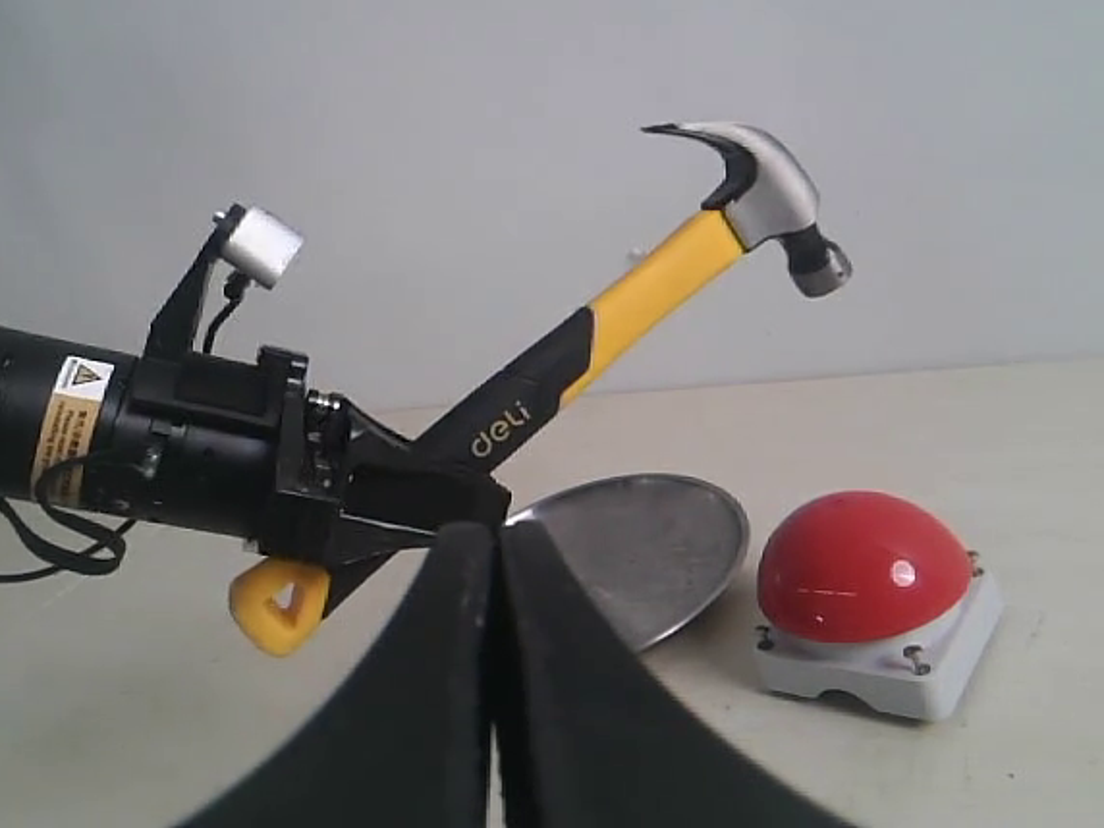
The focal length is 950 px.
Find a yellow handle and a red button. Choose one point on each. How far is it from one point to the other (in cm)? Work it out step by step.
Yellow handle: pixel (278, 601), depth ≈ 38.3 cm
Red button: pixel (861, 566), depth ≈ 41.4 cm
Difference in the image plane ≈ 24.6 cm
Depth difference = 41.4 − 38.3 = 3.1 cm
Total distance = √(difference in the image plane² + depth difference²) = √(24.6² + 3.1²) = 24.8 cm
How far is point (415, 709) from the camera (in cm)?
7.6
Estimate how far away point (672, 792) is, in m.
0.064
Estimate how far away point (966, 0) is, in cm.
58.3
